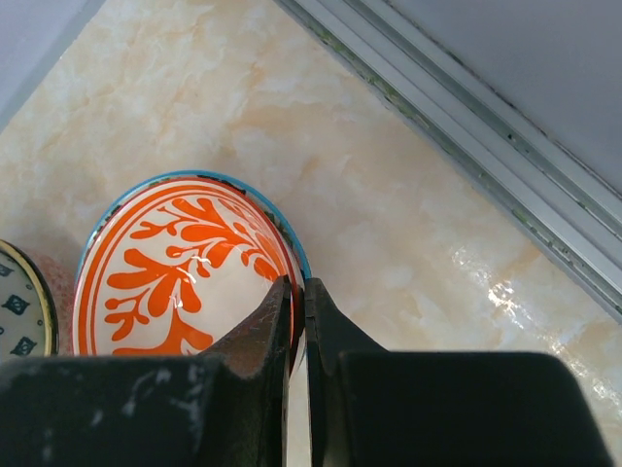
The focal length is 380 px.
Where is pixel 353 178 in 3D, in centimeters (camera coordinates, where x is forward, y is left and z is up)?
(23.0, -2.6, 3.5)

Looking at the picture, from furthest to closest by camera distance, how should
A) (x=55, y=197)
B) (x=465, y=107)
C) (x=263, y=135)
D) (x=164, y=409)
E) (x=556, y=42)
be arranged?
(x=55, y=197)
(x=263, y=135)
(x=465, y=107)
(x=556, y=42)
(x=164, y=409)

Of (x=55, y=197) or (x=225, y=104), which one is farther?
(x=55, y=197)

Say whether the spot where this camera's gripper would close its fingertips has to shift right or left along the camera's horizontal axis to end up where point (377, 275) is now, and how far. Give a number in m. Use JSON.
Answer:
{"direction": "right", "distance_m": 0.043}

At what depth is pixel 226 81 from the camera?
25.5 centimetres

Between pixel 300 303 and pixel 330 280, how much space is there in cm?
9.3

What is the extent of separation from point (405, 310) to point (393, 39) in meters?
0.162

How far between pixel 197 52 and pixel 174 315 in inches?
7.23

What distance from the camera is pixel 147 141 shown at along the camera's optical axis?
0.268m

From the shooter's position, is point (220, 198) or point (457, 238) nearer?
point (220, 198)

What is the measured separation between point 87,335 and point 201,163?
13.3 cm

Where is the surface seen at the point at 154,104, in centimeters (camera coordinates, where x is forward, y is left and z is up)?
(26.8, 11.1, 9.3)

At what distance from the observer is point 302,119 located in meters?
0.240

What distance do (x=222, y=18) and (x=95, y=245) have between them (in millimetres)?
181

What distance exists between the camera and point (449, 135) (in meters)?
0.217

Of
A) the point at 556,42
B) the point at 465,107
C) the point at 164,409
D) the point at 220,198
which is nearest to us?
the point at 164,409

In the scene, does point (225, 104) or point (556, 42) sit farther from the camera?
point (225, 104)

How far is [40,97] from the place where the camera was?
29.4 centimetres

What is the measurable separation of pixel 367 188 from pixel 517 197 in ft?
0.269

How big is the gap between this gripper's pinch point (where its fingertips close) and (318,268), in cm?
8.5

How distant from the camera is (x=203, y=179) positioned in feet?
0.511

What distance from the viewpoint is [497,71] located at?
20.7 centimetres

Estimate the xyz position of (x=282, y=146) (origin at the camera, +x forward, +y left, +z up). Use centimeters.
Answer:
(24.3, 1.8, 5.7)

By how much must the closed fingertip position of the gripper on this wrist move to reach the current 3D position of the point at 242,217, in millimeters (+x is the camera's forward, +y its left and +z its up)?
(14, 25, 28)

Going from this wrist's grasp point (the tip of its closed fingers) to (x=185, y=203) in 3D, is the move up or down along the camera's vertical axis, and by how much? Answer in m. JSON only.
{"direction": "up", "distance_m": 0.035}

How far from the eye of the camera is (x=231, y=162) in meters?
0.251

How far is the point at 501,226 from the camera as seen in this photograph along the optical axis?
8.22 inches
